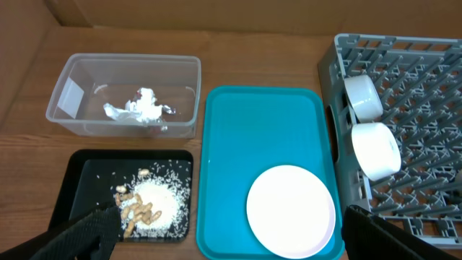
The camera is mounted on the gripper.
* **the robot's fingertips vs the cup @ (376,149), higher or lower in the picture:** Lower.
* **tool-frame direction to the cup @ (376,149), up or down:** Down.
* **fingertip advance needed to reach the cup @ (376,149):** 12 in.
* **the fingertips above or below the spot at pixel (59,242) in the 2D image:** Above.
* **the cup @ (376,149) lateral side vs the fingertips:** Right.
